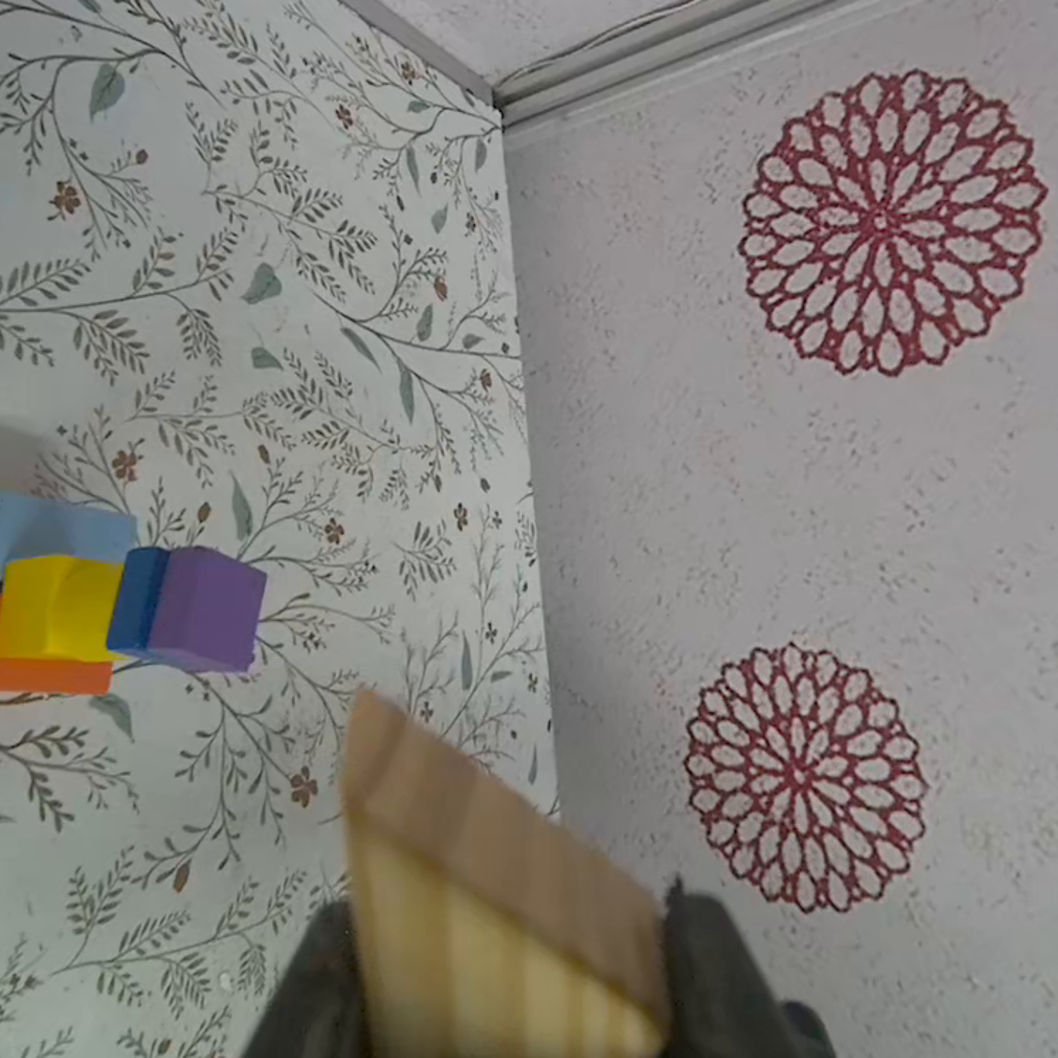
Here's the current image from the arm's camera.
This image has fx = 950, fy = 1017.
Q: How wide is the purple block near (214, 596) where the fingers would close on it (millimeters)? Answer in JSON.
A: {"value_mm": 31}
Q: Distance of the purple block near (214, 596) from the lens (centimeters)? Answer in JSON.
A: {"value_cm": 29.1}
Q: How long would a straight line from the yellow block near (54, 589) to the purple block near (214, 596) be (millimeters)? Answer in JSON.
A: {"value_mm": 63}
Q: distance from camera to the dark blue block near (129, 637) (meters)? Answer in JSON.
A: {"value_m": 0.285}
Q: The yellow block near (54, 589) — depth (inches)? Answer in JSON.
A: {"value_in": 12.3}
